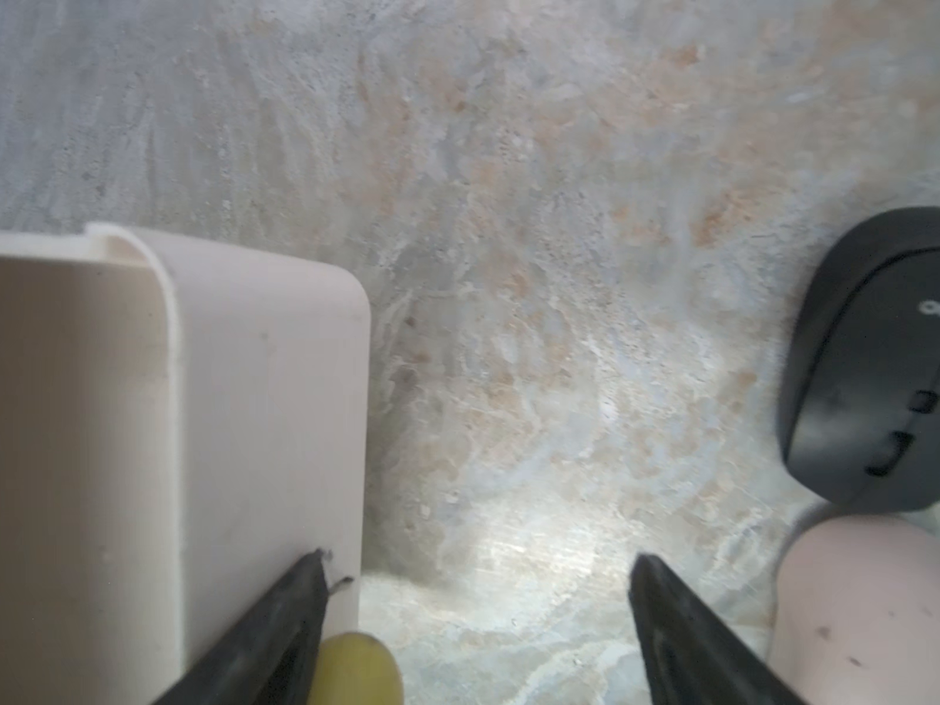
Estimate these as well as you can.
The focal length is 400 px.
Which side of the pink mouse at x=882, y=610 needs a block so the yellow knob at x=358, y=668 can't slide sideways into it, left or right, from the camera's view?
left
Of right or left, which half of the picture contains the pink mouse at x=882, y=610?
right
